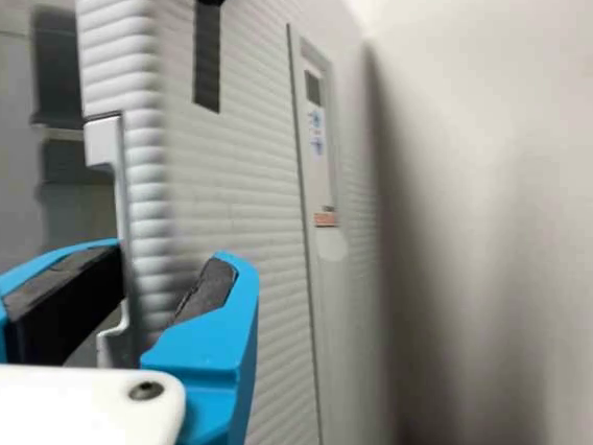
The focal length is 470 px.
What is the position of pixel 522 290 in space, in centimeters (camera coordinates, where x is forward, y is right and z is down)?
(38.3, 18.2, 5.5)

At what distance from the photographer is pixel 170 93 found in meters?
0.14

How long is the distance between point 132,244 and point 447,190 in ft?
1.04

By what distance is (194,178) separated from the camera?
5.86 inches

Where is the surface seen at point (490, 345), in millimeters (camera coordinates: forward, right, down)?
(389, 159, 101)

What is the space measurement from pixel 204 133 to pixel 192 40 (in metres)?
0.03

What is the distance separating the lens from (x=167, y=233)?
0.442 ft

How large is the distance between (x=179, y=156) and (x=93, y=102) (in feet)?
0.10

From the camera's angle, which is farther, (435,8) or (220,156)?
(435,8)

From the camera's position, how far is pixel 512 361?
385mm

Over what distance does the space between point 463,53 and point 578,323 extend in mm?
234

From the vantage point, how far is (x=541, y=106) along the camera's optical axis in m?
0.38

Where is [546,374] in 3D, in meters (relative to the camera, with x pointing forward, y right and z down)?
(0.378, 0.199, 0.121)

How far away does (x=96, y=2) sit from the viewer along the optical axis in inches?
5.57

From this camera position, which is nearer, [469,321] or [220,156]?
[220,156]

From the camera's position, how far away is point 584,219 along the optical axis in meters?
0.37

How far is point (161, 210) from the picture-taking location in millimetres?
134

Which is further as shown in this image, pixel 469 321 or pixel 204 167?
pixel 469 321

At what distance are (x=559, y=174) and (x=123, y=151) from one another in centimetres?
34.9

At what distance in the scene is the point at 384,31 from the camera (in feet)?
1.35

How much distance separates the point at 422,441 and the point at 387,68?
322mm
